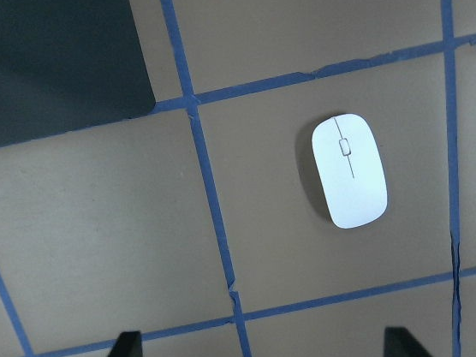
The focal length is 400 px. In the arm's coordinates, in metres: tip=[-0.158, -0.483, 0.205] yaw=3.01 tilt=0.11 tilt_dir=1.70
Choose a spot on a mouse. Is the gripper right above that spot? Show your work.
Mouse: pixel (346, 152)
Where the gripper would land: (237, 207)
Gap right in the picture ≈ 0.095 m
Gap up in the picture ≈ 0.051 m
Picture right, in the arm's axes = (cos(yaw), sin(yaw)) = (cos(3.01), sin(3.01)) = (-0.991, 0.131)
Picture up, in the arm's axes = (-sin(yaw), cos(yaw)) = (-0.131, -0.991)
Move = gap right × picture right + gap up × picture up = 0.095 × (-0.991, 0.131) + 0.051 × (-0.131, -0.991) = (-0.101, -0.038) m
Target = tip + move = (-0.158, -0.483) + (-0.101, -0.038) = (-0.259, -0.521) m
Distance to move = √((-0.101)² + (-0.038)²) = 0.108 m
Lined up (within 0.02 m)? 0.108 ≥ 0.02, so no
